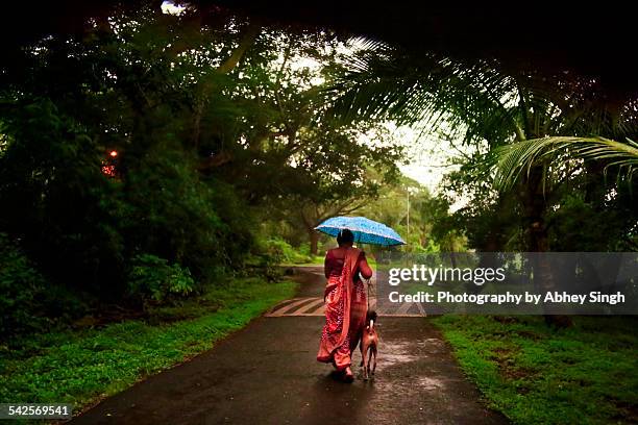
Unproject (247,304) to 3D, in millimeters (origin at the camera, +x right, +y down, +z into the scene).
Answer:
(-2061, 2663, 12570)

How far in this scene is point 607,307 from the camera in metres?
12.9

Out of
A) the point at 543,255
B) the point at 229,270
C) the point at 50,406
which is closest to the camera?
the point at 50,406

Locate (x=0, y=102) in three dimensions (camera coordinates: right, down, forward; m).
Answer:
(-5.76, -1.99, 7.87)

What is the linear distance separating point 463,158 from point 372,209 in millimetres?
37245

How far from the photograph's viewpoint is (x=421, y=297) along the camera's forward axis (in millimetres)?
15438

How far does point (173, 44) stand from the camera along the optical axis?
9.75 m

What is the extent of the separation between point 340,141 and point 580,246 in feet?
39.0

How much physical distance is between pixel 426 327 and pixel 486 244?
8.01m

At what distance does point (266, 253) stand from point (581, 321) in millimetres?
14572

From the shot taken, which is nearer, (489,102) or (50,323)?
(489,102)

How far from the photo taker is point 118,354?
6457 millimetres

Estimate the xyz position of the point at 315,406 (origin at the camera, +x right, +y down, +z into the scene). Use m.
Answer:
(-0.04, 2.00, 4.48)

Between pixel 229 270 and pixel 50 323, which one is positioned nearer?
pixel 50 323

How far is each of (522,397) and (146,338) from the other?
237 inches

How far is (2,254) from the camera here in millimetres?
7852

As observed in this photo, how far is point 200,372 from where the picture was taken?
19.1 ft

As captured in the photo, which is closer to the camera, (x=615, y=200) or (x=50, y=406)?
(x=50, y=406)

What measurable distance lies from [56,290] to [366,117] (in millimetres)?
7966

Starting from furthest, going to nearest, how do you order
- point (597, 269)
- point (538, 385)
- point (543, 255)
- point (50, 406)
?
point (597, 269), point (543, 255), point (538, 385), point (50, 406)

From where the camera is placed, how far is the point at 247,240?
56.2 ft

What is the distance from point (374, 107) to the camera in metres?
4.28

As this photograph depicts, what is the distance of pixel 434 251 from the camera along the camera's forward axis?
26.9m
